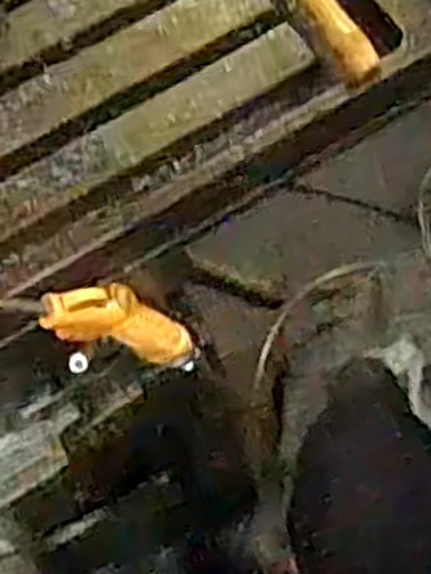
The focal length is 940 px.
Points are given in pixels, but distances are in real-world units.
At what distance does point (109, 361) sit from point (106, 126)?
0.18m

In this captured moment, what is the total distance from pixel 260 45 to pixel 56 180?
13.9cm

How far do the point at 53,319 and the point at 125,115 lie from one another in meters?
0.12

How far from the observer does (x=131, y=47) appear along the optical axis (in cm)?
54.0

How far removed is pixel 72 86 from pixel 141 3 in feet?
0.22

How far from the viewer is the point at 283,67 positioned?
52.4 cm

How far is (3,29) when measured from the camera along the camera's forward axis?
1.803ft

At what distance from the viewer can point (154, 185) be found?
517 mm

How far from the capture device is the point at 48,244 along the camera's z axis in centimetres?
50.0

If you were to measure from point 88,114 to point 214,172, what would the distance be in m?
0.08

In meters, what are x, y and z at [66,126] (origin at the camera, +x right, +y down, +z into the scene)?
(-0.083, -0.089, 0.522)

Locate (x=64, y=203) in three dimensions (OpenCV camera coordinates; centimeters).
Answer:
(-8.0, -4.5, 50.3)

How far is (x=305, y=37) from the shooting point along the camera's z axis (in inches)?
20.75

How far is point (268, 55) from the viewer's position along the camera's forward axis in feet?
1.73

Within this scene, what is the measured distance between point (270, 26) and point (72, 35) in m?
0.12

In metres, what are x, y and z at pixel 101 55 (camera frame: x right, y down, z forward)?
(-0.066, -0.134, 0.540)

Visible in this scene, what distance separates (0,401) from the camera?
2.051ft

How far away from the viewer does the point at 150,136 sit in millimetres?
515
